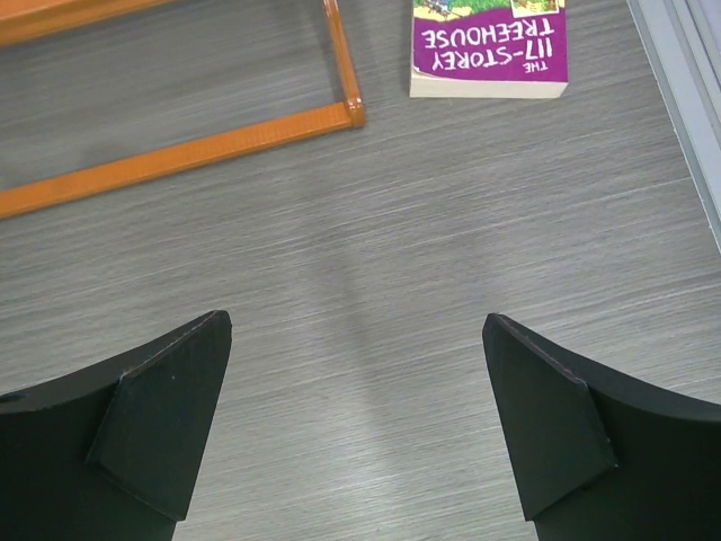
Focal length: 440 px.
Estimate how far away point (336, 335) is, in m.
0.355
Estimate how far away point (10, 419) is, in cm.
5.8
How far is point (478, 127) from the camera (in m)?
0.376
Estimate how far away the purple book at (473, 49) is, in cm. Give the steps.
Actual size ≈ 12.8 cm
Opposite edges: (412, 49), (567, 49)
Apparent size = 567 - 412 = 155 px
Depth = focal length × actual size / apparent size = 440 × 12.8 / 155 = 36.3 cm
